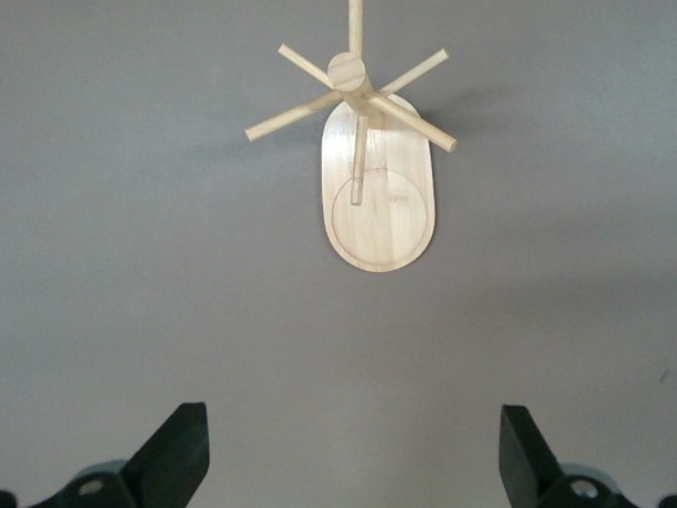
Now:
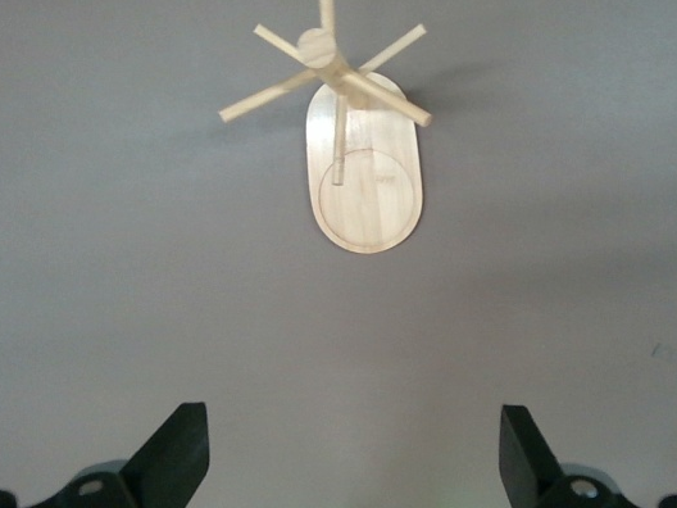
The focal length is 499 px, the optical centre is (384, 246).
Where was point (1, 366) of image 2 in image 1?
[6, 373]
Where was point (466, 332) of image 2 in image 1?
[474, 353]
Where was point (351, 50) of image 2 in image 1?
[373, 72]
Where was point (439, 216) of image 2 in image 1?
[450, 236]
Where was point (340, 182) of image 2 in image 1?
[359, 202]
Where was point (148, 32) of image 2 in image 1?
[169, 47]
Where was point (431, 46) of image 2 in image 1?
[450, 70]
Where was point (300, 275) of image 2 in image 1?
[310, 291]
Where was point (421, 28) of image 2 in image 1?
[443, 53]
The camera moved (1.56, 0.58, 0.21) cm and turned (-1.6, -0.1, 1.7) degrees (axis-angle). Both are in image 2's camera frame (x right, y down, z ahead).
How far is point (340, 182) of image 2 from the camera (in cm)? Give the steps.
Match in image 1: (359, 202)
Lens distortion: small
With the camera's turn undone = (359, 202) rotated by (1.6, 0.1, -1.7) degrees = (358, 189)
Parallax in x = 358 − 340 = 18 px
Pixels from centre = 358 − 384 = -26 px
Depth = (focal length × move right − pixels from centre × move ahead) ÷ parallax = (499 × 1.56 − (-26) × 0.21) ÷ 18 = (778.44 − (-5.46)) ÷ 18 = 783.9 ÷ 18 = 43.5 cm
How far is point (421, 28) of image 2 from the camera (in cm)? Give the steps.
Match in image 1: (443, 53)
Lens distortion: small
With the camera's turn undone = (443, 53) rotated by (1.6, 0.1, -1.7) degrees = (439, 35)
Parallax in x = 439 − 421 = 18 px
Pixels from centre = 439 − 384 = 55 px
Depth = (focal length × move right − pixels from centre × move ahead) ÷ parallax = (499 × 1.56 − 55 × 0.21) ÷ 18 = (778.44 − 11.55) ÷ 18 = 766.89 ÷ 18 = 42.6 cm
